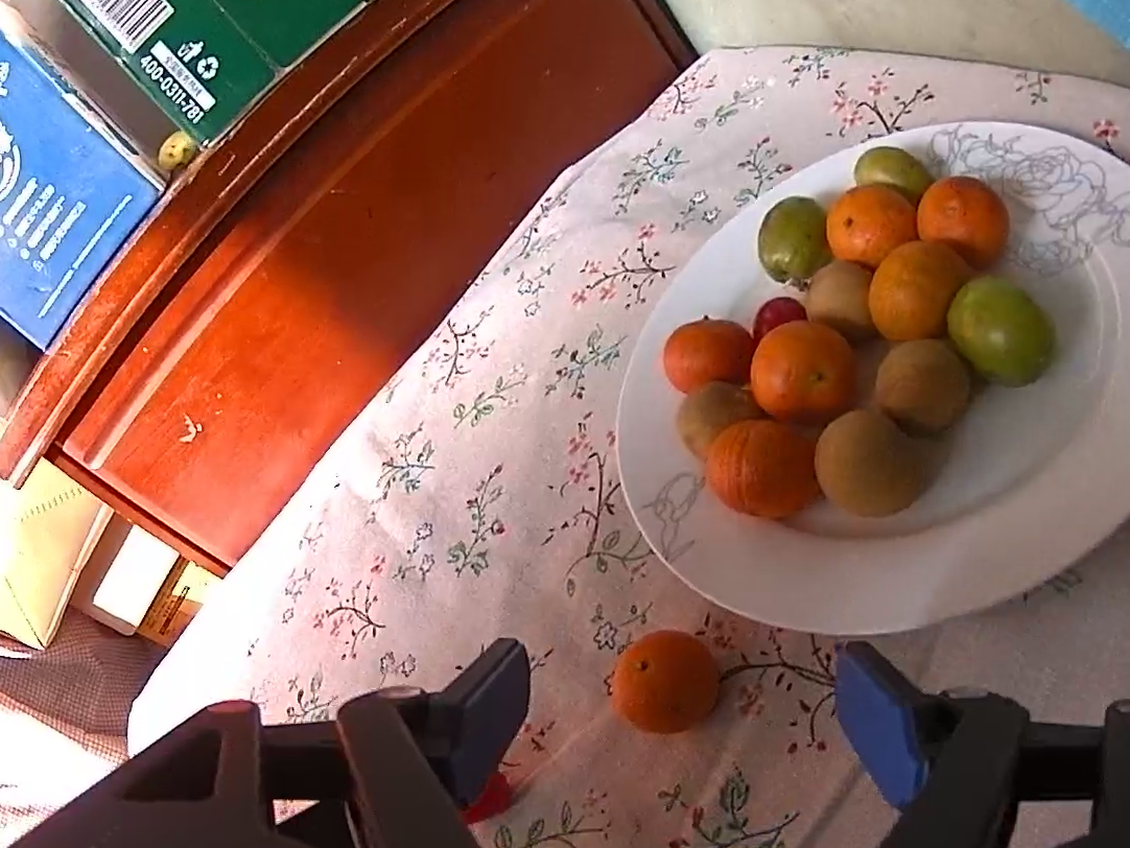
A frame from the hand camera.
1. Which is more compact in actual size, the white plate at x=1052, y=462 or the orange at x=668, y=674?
The orange
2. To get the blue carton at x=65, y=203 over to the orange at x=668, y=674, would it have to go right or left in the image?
Right
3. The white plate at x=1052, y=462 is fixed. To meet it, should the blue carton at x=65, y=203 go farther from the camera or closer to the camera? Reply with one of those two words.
Closer
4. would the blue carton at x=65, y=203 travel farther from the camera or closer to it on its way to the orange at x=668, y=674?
Closer
